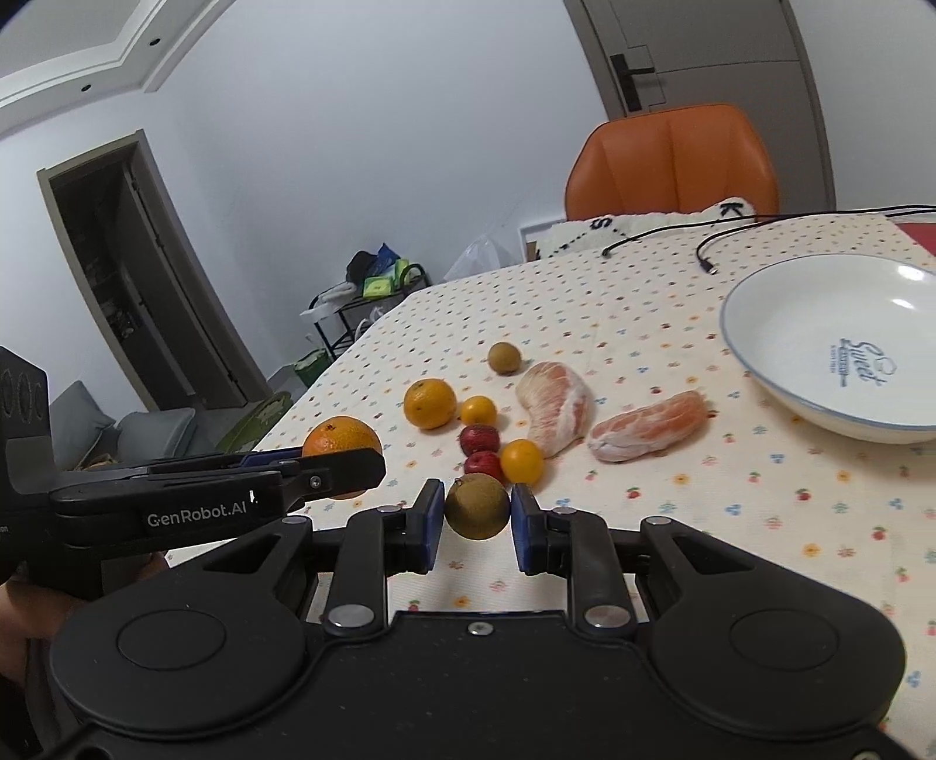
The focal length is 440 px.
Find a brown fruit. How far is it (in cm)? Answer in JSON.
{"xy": [475, 502], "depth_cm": 12.5}
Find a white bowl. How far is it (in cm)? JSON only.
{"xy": [836, 334], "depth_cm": 23.0}
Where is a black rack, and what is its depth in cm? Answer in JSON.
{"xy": [355, 304], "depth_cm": 204.0}
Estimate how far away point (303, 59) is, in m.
1.524
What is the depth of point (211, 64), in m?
1.588
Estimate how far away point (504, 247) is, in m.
1.852
